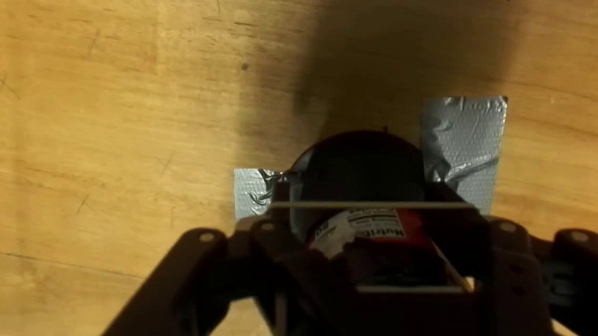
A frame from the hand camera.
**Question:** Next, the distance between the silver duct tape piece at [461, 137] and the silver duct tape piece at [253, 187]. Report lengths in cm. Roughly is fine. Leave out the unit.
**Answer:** 14

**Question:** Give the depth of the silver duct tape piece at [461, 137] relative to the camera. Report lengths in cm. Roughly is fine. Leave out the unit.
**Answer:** 24

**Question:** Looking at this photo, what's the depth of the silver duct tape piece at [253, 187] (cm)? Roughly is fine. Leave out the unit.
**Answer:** 26

